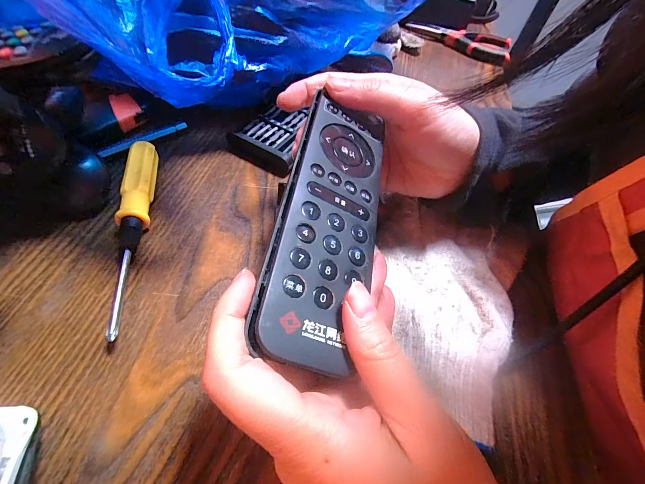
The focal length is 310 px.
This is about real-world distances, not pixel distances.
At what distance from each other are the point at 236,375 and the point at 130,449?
10.2cm

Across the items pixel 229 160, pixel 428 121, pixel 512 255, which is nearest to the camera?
pixel 428 121

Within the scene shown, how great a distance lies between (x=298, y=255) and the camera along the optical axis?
123mm

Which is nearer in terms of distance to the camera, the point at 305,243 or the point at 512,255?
the point at 305,243

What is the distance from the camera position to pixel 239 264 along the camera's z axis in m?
0.214

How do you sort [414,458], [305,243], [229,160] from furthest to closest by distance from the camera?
[229,160] → [305,243] → [414,458]

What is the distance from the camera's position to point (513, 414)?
0.178 meters

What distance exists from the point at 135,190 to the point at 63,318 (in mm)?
90

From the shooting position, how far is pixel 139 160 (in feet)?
0.763

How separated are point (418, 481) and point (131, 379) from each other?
149mm

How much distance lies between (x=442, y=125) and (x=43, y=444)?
25.4 centimetres

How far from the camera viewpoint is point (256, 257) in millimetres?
221

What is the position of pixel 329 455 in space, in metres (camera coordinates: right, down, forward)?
(0.002, 0.059, 0.086)

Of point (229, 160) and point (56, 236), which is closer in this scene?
point (56, 236)

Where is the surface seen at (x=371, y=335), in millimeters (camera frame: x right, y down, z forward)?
(17, 33, 110)

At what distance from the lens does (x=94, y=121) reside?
0.816 feet

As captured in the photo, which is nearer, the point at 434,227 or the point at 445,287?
the point at 445,287

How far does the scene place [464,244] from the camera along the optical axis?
9.18 inches

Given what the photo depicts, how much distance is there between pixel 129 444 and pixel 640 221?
0.280 meters

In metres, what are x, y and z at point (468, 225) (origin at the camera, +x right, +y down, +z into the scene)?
(0.111, -0.013, 0.239)

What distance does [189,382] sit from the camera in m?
0.168

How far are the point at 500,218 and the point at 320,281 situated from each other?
0.571 ft

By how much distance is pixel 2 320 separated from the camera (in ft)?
0.571
